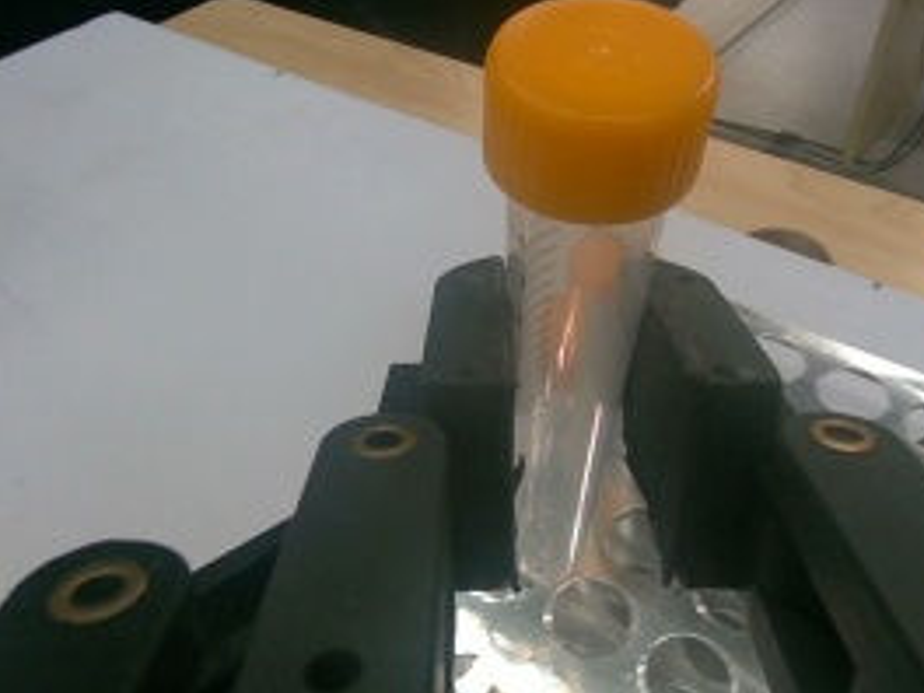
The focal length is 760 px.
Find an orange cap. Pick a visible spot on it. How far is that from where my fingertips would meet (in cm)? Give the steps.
Where the fingertips would meet: pixel (573, 376), depth ≈ 11.2 cm
Orange cap: pixel (600, 64), depth ≈ 5.8 cm
Ahead = object depth - fingertip depth = 5.8 - 11.2 = -5.4 cm
Right of the fingertips ≈ -0.2 cm
Down from the fingertips ≈ -2.7 cm
Distance = √(ahead² + right² + down²) = √((-5.4)² + (-0.2)² + (-2.7)²) = 6.0 cm
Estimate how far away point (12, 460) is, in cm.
30.0
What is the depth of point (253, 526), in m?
0.272
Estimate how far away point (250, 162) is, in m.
0.440
